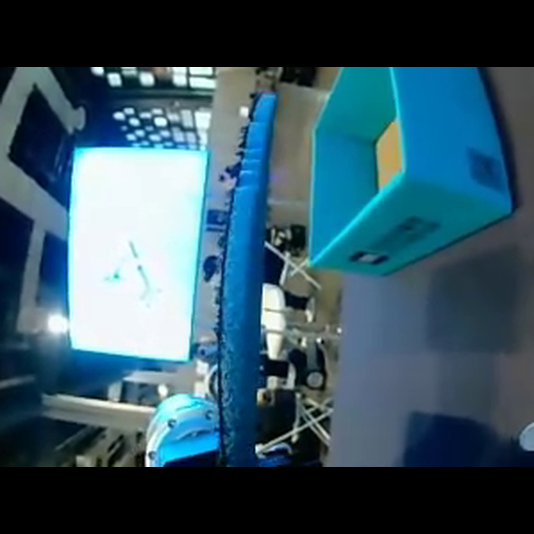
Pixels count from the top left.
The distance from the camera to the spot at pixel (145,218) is 1.62 meters.
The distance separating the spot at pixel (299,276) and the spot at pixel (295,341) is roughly 0.83 meters.
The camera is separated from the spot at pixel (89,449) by 5.73 meters.
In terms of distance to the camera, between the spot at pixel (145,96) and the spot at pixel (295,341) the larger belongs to the spot at pixel (145,96).
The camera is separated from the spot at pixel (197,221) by 1.66 meters.
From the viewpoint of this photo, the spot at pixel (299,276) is 4.24 meters away.
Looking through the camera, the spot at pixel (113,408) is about 5.16 meters away.
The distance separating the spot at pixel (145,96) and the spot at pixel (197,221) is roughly 5.27 meters.
